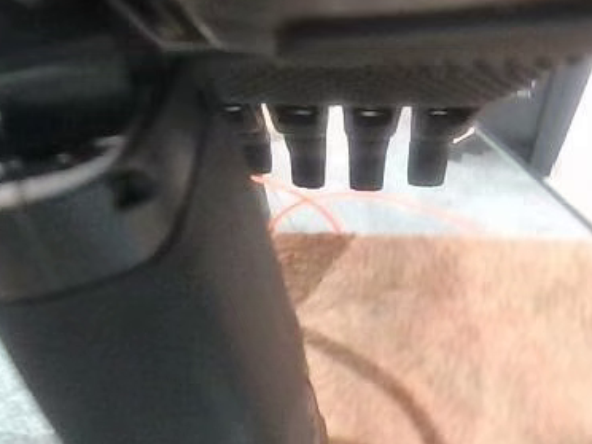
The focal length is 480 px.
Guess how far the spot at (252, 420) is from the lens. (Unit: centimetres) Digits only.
7.0
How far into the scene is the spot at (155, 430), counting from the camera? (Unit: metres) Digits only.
0.062
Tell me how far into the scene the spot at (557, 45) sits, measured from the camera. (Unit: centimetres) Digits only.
5.9
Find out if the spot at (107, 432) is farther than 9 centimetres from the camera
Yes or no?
no
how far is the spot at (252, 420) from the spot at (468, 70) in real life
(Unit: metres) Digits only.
0.060
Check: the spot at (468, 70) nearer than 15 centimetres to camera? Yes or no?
yes
